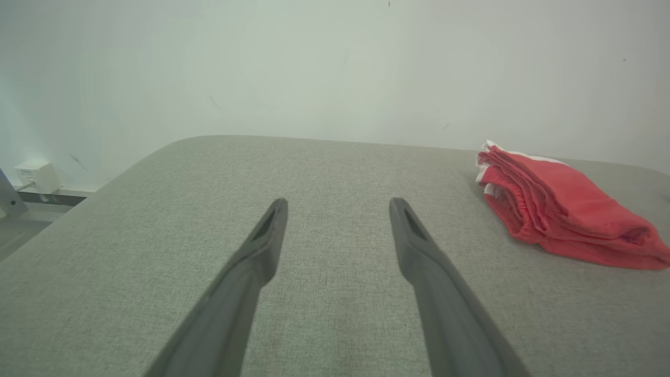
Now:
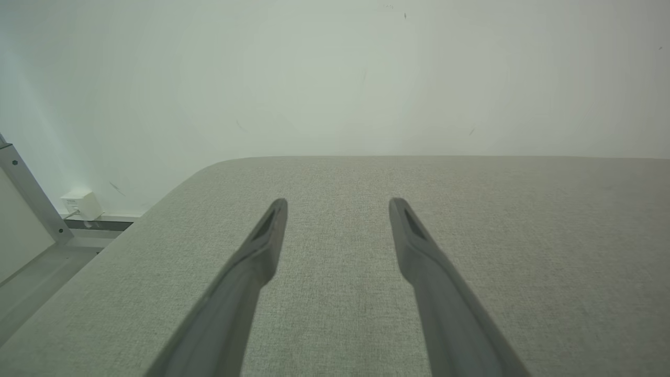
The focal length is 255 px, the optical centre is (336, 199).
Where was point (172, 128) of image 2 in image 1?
[141, 99]
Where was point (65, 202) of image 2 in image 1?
[18, 172]
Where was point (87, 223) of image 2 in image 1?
[43, 196]
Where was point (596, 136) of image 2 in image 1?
[559, 139]
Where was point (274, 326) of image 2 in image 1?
hidden
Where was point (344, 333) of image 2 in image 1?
[303, 304]
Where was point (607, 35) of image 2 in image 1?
[577, 43]
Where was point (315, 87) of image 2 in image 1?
[295, 68]
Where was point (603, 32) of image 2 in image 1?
[573, 40]
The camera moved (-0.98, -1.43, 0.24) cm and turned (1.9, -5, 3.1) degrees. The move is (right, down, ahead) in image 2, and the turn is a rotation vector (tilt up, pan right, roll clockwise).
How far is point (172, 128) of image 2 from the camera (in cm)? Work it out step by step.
Match in image 1: (141, 99)
Lens distortion: small
With the camera's turn undone = (141, 99) rotated by (-1.9, 5, -3.1) degrees = (172, 124)
Parallax in y = 124 - 128 = -4 px, too small to triangulate
Depth ≈ 67.4 cm
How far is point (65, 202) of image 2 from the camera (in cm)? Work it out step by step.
Match in image 1: (18, 172)
Lens distortion: too large to triangulate
Depth ≈ 77.2 cm
